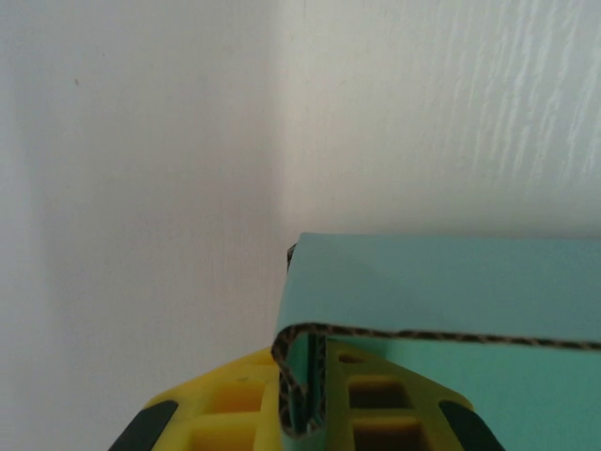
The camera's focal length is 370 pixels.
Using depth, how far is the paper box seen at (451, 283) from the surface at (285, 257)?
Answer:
My estimate is 4.6 centimetres.
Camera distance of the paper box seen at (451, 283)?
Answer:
6.9 centimetres from the camera.
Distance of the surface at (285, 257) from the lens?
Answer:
It's roughly 10.3 centimetres from the lens.
